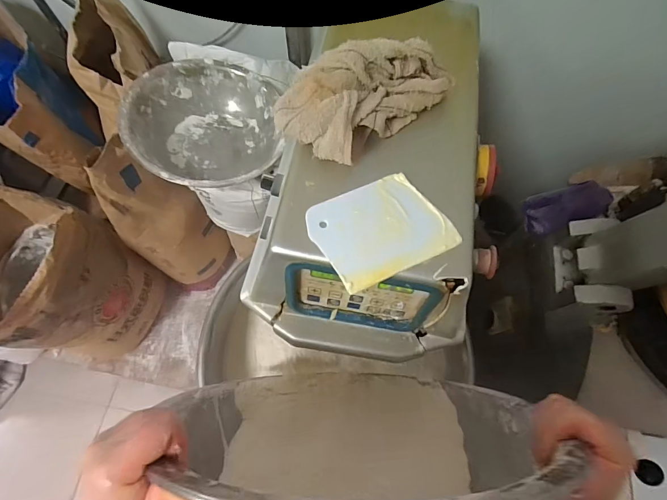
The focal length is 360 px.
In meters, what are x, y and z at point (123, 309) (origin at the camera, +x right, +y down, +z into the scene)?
(-0.565, 0.161, 0.957)

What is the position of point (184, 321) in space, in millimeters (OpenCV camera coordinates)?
(-520, 249, 1238)

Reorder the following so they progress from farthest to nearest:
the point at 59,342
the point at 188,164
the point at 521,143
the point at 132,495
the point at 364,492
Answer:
the point at 521,143 > the point at 59,342 > the point at 188,164 > the point at 364,492 > the point at 132,495

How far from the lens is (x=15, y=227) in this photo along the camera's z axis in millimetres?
893

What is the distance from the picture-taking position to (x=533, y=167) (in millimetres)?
1038

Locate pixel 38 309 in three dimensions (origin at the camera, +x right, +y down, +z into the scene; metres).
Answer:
(-0.581, 0.117, 0.701)

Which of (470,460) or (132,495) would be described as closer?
(132,495)

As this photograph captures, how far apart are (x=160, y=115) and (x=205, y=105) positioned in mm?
86

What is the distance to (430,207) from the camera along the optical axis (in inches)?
14.63

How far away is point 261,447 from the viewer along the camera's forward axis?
0.49 m

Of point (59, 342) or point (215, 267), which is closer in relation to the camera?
point (59, 342)

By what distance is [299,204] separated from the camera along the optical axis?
37.7cm

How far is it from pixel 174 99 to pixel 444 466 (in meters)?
0.74

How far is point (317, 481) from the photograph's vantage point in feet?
1.60

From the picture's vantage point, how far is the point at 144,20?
83.0 cm

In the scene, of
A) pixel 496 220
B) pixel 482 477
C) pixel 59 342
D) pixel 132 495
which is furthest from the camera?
pixel 496 220

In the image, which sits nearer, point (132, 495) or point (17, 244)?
point (132, 495)

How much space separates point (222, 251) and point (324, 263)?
2.955 feet

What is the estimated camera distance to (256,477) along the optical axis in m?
0.47

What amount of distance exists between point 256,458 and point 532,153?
3.410 ft

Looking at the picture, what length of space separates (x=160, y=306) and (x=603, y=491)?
4.045 feet

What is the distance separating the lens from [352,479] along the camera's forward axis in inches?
19.29

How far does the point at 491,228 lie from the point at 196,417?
106.2 cm
